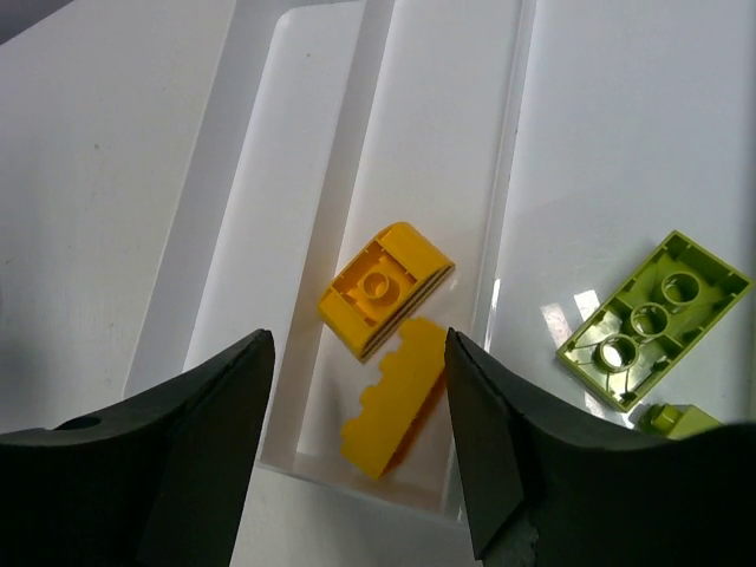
Consider two statements: the orange lego @ x=376, y=292 is to the right of the green lego @ x=683, y=288, and the orange lego @ x=376, y=292 is to the left of the green lego @ x=683, y=288. Which statement holds, the first claim or the second claim?
=> the second claim
From the camera's view, which way should the gripper move to get away from the green lego @ x=683, y=288: left or right?
=> left
